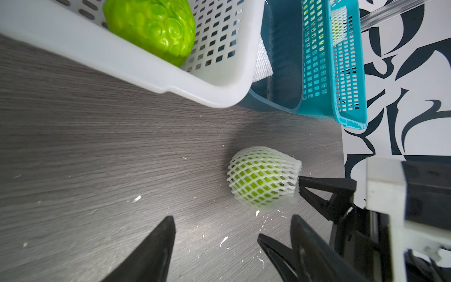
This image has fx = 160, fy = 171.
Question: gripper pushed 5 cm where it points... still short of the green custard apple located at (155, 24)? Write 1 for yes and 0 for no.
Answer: 1

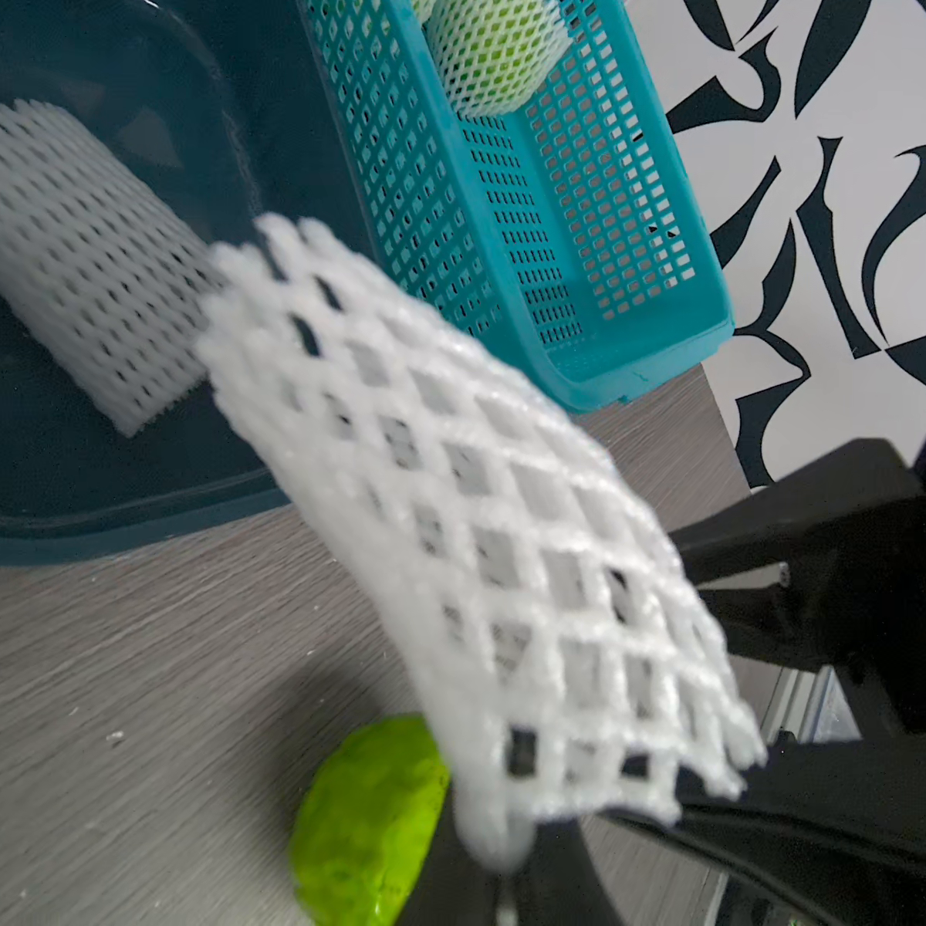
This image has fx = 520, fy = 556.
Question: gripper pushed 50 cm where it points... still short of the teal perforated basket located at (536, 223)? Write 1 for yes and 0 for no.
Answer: 0

